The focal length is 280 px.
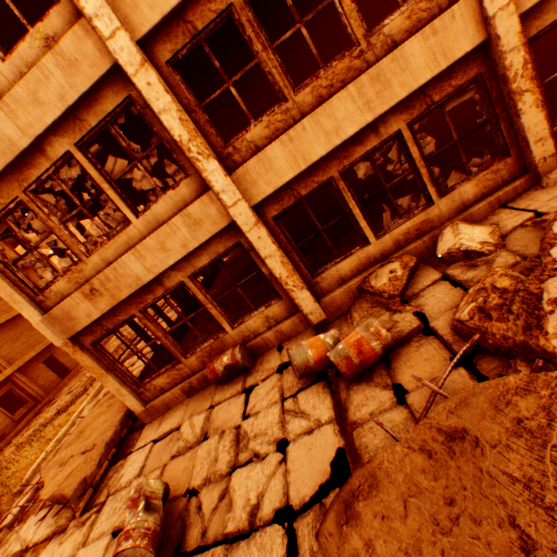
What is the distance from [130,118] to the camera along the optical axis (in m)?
6.84

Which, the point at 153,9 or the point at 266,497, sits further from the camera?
the point at 153,9

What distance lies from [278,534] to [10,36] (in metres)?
11.2

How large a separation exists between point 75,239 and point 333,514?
6.18m

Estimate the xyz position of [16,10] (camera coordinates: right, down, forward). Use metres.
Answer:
(-4.05, -4.14, 4.30)

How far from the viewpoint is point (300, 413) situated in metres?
4.22

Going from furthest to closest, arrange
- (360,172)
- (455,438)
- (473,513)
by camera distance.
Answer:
1. (360,172)
2. (455,438)
3. (473,513)

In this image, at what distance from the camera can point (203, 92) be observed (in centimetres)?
824

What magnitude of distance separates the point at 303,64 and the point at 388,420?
12.5m

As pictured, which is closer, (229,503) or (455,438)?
(455,438)

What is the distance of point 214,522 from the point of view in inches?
142

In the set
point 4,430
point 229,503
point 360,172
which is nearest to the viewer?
point 229,503

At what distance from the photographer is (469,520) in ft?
5.18

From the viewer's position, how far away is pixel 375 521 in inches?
78.1

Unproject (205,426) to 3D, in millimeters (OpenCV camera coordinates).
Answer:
(-1394, 2847, 5344)

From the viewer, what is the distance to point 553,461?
1.41 m

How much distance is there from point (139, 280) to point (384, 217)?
6332 millimetres

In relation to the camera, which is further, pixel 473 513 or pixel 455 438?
pixel 455 438

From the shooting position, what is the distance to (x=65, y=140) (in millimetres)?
4871

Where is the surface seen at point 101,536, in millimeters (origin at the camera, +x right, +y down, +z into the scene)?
(-2974, 4332, 4676)

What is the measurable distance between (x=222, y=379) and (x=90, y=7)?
6.60m

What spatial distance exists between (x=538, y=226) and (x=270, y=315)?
4.85m

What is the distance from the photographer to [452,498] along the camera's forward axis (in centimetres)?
171
